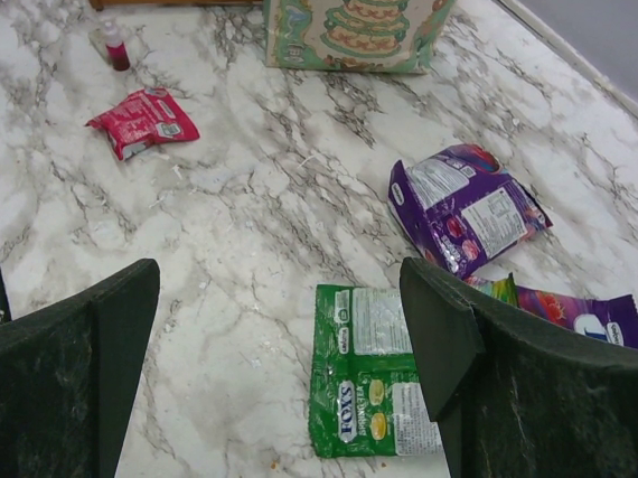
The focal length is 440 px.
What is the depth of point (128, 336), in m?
0.119
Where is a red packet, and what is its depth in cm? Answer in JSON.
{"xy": [147, 119], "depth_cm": 46.0}
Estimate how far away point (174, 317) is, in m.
0.372
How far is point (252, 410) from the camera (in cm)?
33.8
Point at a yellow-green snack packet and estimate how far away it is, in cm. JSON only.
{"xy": [368, 411], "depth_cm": 32.9}
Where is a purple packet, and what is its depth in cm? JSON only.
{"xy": [458, 204], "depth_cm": 39.9}
